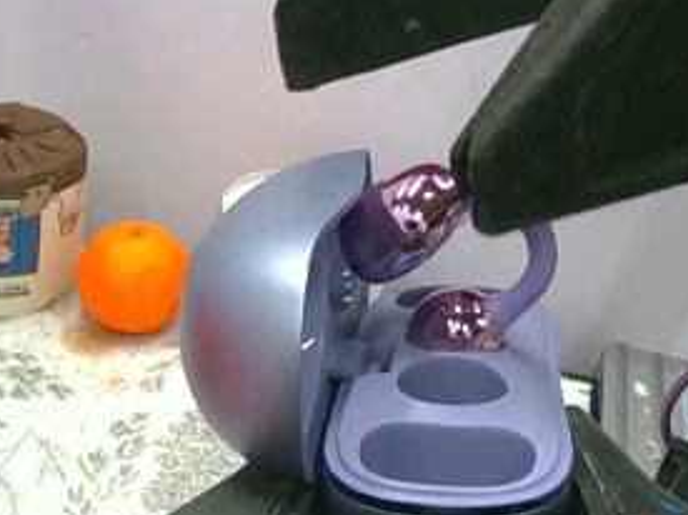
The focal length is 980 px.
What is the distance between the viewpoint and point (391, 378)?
114 mm

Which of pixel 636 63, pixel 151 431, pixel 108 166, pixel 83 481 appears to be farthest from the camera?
pixel 108 166

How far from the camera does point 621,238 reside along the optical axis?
0.740m

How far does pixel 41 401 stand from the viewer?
0.624 meters

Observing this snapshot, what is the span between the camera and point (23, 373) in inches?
25.38

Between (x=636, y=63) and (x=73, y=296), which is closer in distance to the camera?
(x=636, y=63)

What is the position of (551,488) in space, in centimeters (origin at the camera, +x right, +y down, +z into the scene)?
(2.1, 2.3, 9.6)

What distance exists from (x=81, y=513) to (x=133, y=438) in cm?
6.8

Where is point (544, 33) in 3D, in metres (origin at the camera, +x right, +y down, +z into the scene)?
(0.022, -0.024, 0.105)

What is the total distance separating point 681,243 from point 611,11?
2.206 feet

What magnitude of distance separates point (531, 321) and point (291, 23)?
0.055 metres

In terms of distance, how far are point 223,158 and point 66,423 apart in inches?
10.20

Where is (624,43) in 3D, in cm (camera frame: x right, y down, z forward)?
(2.9, -2.2, 10.0)

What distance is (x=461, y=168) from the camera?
0.360ft

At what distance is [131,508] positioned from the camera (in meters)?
0.552

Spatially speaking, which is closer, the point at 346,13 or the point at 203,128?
the point at 346,13

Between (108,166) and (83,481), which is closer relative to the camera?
(83,481)

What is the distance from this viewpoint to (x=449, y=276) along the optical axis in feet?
2.528

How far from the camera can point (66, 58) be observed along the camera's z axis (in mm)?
780

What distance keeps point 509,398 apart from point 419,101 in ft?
2.051

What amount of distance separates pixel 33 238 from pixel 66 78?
17.1 centimetres

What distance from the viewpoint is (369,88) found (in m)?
0.729

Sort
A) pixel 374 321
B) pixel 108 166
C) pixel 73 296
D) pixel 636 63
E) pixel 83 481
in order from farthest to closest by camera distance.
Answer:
pixel 108 166, pixel 73 296, pixel 83 481, pixel 374 321, pixel 636 63
